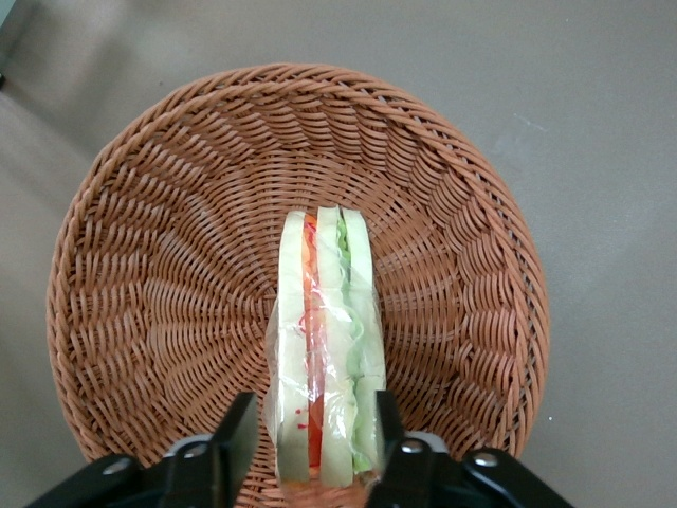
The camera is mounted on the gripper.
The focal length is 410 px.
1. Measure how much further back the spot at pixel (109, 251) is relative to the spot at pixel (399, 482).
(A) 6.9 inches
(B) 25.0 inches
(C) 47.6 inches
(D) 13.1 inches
A
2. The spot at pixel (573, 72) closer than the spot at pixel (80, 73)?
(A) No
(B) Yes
B
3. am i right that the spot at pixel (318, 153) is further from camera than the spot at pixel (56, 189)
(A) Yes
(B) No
B
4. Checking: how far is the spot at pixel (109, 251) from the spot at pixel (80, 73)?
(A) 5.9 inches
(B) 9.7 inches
A
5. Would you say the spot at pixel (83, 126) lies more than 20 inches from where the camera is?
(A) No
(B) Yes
A
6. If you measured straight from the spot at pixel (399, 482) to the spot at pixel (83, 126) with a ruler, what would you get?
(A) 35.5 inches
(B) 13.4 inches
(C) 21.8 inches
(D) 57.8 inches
B
